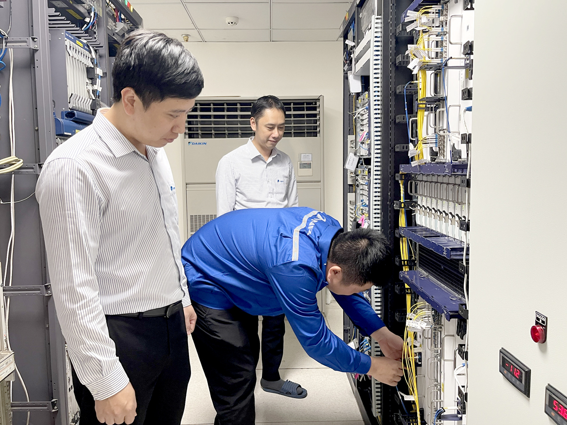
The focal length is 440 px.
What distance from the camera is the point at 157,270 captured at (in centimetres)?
115

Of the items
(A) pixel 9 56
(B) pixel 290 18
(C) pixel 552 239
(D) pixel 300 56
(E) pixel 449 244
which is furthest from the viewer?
(D) pixel 300 56

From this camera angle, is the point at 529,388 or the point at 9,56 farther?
the point at 9,56

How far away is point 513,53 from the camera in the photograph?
3.07 feet

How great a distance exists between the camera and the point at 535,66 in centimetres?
86

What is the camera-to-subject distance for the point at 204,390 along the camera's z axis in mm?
2650

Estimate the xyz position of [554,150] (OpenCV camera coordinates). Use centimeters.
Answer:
(50, -11, 80)

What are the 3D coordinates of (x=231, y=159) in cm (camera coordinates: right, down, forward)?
(-33, -33, 272)

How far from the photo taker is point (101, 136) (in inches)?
40.9

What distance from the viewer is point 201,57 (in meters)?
4.38

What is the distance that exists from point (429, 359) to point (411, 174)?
73 cm

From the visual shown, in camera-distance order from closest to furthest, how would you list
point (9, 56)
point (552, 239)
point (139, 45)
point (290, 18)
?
1. point (552, 239)
2. point (139, 45)
3. point (9, 56)
4. point (290, 18)

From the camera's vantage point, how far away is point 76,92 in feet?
7.02

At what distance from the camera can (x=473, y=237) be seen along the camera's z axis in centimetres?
114

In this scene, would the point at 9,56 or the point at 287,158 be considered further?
the point at 287,158

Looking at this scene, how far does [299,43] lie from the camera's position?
4.41 metres

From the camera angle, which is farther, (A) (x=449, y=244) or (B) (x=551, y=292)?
(A) (x=449, y=244)

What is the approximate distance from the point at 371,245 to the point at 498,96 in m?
0.56

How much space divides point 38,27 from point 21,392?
62.9 inches

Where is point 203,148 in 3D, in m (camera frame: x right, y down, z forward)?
(-0.72, -0.58, 3.90)

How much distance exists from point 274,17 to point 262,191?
5.83 ft

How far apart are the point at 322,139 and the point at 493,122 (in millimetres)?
2899

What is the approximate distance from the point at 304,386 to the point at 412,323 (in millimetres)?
1309
